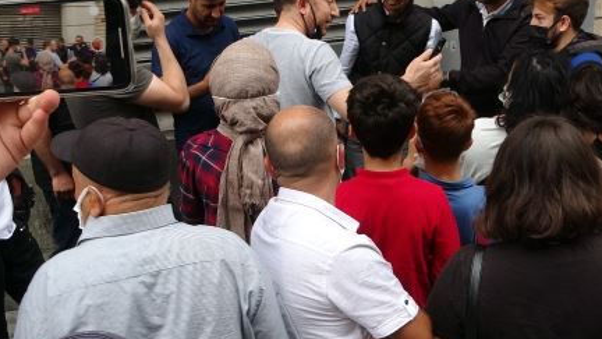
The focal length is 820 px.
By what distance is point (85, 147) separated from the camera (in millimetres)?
2423

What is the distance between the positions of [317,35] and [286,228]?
96.4 inches

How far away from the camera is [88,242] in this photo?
2.33 meters

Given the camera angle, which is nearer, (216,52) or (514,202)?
(514,202)

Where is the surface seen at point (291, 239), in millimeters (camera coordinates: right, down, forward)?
(-29, 225, 2624)

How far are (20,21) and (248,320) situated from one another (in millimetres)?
1087

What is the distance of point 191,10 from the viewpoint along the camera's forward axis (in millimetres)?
5044

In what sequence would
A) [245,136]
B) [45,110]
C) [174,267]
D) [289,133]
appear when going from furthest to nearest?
1. [245,136]
2. [289,133]
3. [174,267]
4. [45,110]

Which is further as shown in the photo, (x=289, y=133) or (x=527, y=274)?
(x=289, y=133)

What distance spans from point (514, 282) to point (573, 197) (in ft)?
0.96

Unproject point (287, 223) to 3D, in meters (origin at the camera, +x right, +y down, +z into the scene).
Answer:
(-0.04, 0.18, 2.67)

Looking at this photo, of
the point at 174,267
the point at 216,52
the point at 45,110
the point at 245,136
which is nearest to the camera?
the point at 45,110

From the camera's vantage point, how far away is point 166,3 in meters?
6.51

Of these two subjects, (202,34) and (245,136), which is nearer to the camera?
(245,136)

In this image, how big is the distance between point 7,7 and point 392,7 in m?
3.97

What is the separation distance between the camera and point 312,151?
273cm

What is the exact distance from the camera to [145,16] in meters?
4.02

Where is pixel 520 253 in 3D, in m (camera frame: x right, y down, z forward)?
(0.64, 0.24, 2.39)

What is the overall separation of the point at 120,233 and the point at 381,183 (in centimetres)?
110

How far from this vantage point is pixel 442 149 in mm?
3222

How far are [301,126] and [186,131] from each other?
2124 millimetres

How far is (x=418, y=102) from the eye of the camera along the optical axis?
319 centimetres

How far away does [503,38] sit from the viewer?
5.18 metres
